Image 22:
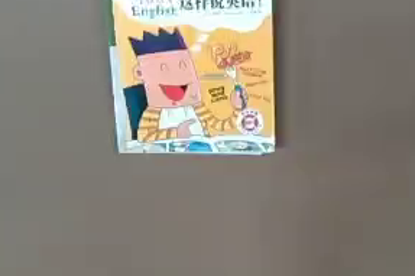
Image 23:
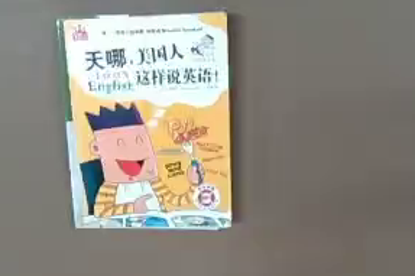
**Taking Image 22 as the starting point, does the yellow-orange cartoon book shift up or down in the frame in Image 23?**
down

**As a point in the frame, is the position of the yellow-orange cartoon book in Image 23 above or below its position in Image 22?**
below

